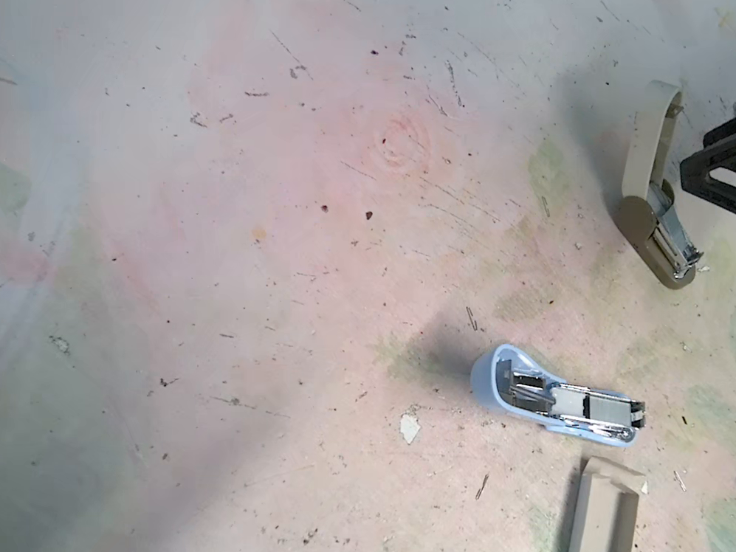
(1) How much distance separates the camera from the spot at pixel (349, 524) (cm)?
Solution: 20.5
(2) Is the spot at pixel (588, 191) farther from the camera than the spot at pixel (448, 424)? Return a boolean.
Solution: True
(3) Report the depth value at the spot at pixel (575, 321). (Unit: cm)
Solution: 26.4
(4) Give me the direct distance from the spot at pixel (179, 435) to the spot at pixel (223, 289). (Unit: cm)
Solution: 5.9
